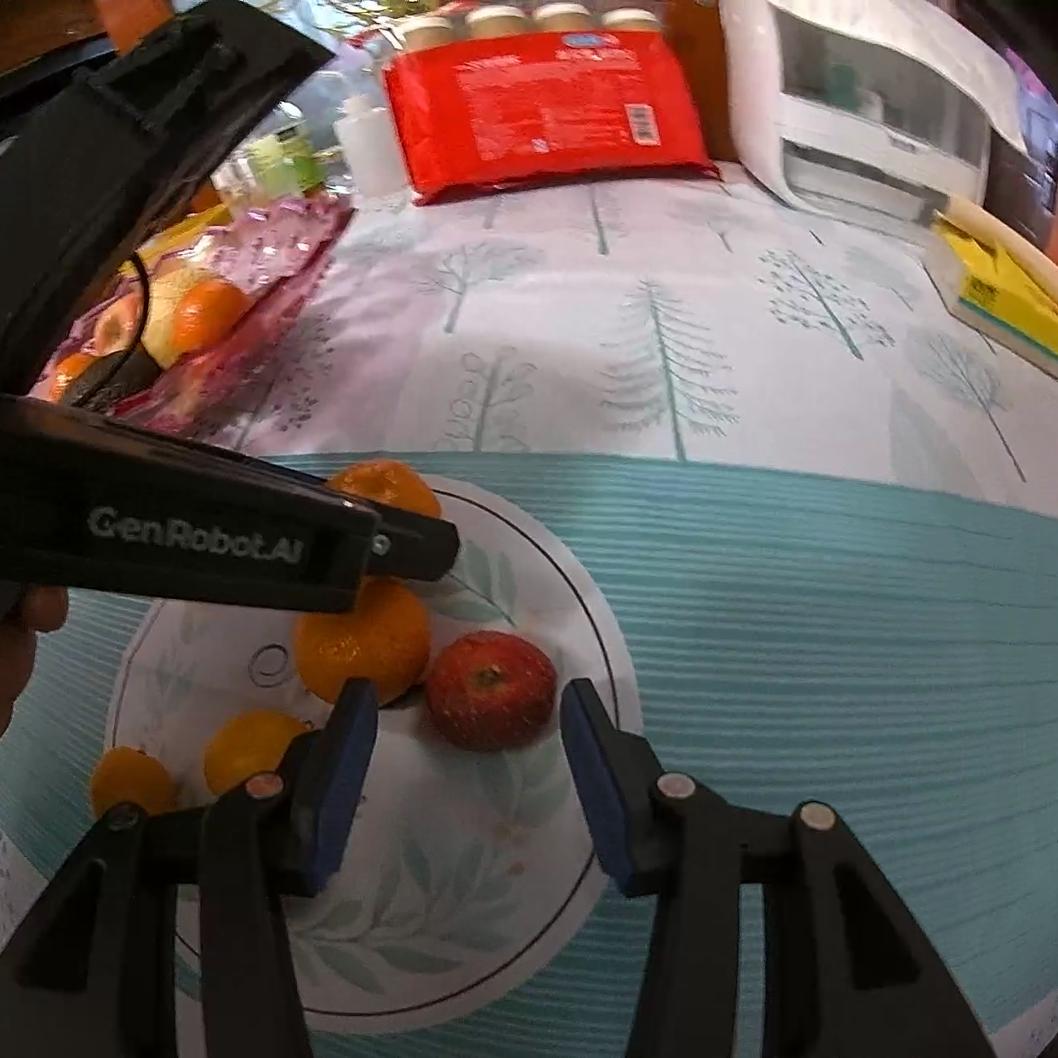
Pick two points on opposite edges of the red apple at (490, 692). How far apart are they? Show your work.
Real size: about 3.2 cm
Opposite edges: (490, 631), (490, 753)
Apparent size = 753 - 631 = 122 px
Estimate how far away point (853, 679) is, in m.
0.12
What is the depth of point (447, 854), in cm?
12.3
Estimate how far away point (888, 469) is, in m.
0.15
